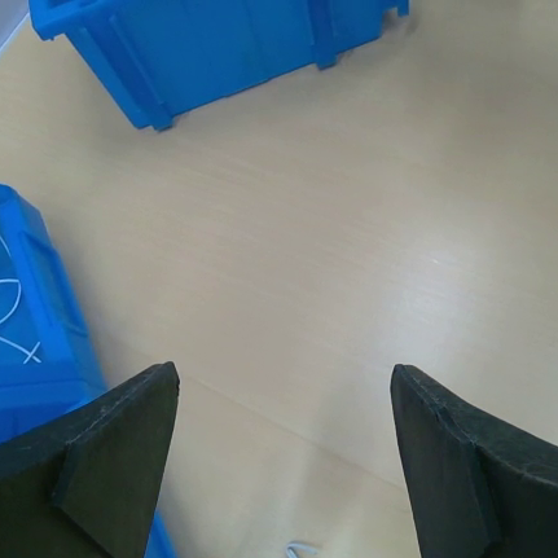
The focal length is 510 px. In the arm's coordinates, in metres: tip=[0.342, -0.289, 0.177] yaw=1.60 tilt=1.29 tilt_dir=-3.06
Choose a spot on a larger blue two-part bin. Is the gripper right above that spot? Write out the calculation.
Larger blue two-part bin: at (167, 57)
Spot straight below the gripper: (347, 448)
Offset right in the picture ≈ -0.104 m
Offset up in the picture ≈ 0.257 m
Picture right, in the arm's axes = (cos(yaw), sin(yaw)) = (cos(1.60), sin(1.60)) = (-0.029, 1.000)
Picture up, in the arm's axes = (-sin(yaw), cos(yaw)) = (-1.000, -0.029)
Move = offset right × picture right + offset up × picture up = -0.104 × (-0.029, 1.000) + 0.257 × (-1.000, -0.029) = (-0.254, -0.111) m
New position = tip + move = (0.342, -0.289) + (-0.254, -0.111) = (0.088, -0.400) m
Length of the move = √((-0.254)² + (-0.111)²) = 0.277 m
Lined up (within 0.02 m)? 0.277 ≥ 0.02, so no
